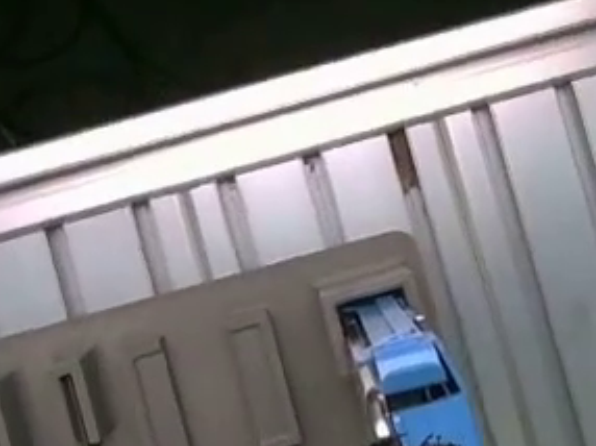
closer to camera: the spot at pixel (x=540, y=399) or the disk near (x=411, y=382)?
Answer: The disk near (x=411, y=382).
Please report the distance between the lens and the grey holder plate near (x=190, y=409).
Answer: 36.6 cm.
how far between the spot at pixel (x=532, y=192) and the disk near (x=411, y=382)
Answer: 18.5 cm.
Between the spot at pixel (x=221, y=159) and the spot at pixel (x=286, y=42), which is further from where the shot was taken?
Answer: The spot at pixel (x=286, y=42).
